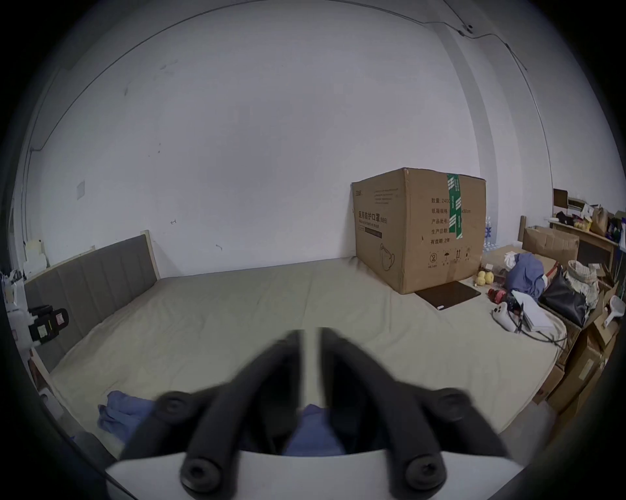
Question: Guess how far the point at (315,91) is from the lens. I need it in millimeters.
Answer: 950 mm

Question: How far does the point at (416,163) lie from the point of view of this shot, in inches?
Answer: 45.2 in

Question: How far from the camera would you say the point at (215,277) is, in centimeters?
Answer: 105.7 cm

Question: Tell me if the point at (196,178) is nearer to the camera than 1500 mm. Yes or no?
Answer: Yes

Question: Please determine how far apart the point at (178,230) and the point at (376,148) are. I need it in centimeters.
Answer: 148.5 cm

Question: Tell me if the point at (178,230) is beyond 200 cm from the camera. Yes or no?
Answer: No

